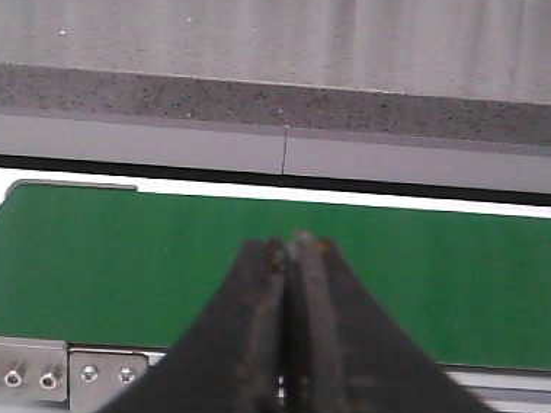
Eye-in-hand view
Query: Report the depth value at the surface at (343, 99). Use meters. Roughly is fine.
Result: approx. 0.59 m
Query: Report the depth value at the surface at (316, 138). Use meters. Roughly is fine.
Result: approx. 0.62 m
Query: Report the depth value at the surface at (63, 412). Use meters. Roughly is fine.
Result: approx. 0.38 m
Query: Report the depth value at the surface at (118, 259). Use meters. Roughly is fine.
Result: approx. 0.38 m
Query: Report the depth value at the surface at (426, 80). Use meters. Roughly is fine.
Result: approx. 0.63 m
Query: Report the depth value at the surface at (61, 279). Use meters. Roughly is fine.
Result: approx. 0.36 m
